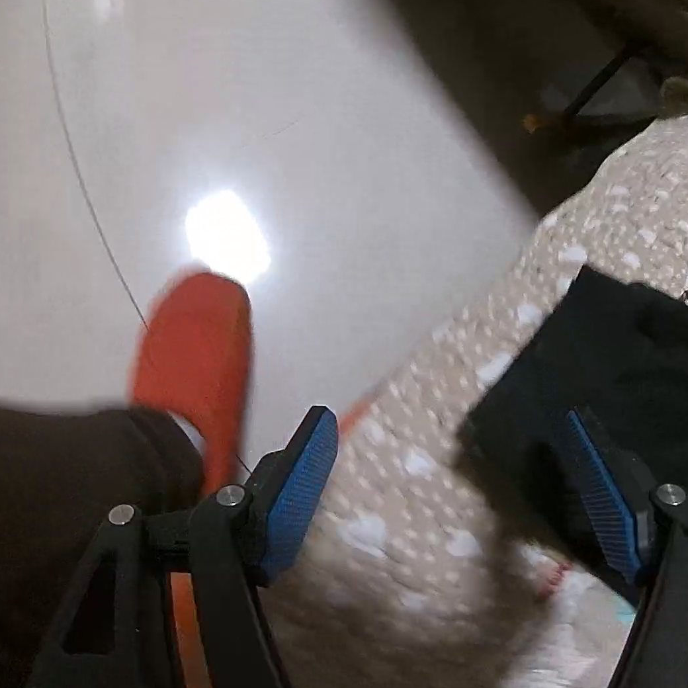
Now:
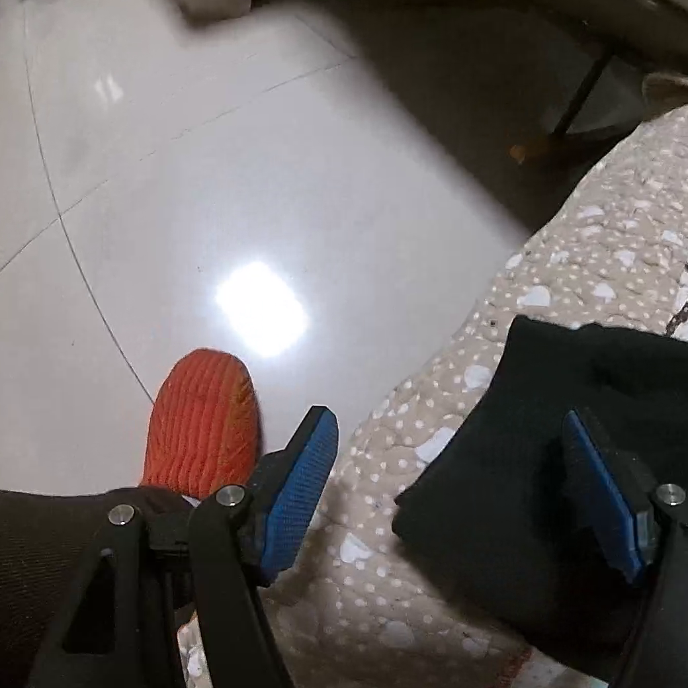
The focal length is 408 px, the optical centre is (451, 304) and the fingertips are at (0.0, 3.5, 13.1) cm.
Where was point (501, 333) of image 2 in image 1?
[546, 279]
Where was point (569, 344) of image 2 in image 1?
[622, 296]
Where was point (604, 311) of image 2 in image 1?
[632, 277]
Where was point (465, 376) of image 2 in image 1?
[517, 312]
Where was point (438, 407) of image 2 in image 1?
[495, 336]
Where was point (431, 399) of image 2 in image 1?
[488, 328]
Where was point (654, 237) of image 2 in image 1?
[671, 223]
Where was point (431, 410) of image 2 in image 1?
[489, 338]
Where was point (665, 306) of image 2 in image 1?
[679, 282]
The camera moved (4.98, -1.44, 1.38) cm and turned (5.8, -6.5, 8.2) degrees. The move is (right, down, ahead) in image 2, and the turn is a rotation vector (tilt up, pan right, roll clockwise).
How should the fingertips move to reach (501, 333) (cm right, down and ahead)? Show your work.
In image 1: (546, 279)
Lens distortion: small
Without the rotation = (546, 279) rotated by (-5.8, 6.5, -8.2) degrees = (594, 303)
Parallax in x = 594 - 501 = 93 px
Pixels from centre = 594 - 451 = 143 px
Depth = (focal length * move right - pixels from centre * move ahead) / parallax = (408 * 4.98 - 143 * 1.38) / 93 = (2031.84 - 197.34) / 93 = 1834.5 / 93 = 19.7 cm
Right of the camera = (x - centre x) * depth / focal length = (501 - 451) * 19.7 / 408 = 2.4 cm
Down from the camera = (y - centre y) * depth / focal length = (333 - 304) * 19.7 / 408 = 1.4 cm
Offset = (right, down, depth) - fingertips = (2.4, 1.4, 19.7) - (0.0, 3.5, 13.1) = (2.4, -2.1, 6.6) cm
Is that point where the fingertips would close? no
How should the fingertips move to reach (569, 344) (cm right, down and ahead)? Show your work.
In image 1: (622, 296)
Lens distortion: small
Without the rotation = (622, 296) rotated by (-5.8, 6.5, -8.2) degrees = (679, 309)
Parallax in x = 679 - 569 = 110 px
Pixels from centre = 679 - 451 = 228 px
Depth = (focal length * move right - pixels from centre * move ahead) / parallax = (408 * 4.98 - 228 * 1.38) / 110 = (2031.84 - 314.64) / 110 = 1717.2 / 110 = 15.6 cm
Right of the camera: about 4.7 cm
Down from the camera: about 1.6 cm
Offset = (right, down, depth) - fingertips = (4.7, 1.6, 15.6) - (0.0, 3.5, 13.1) = (4.7, -1.9, 2.5) cm
Is that point where the fingertips would close? no
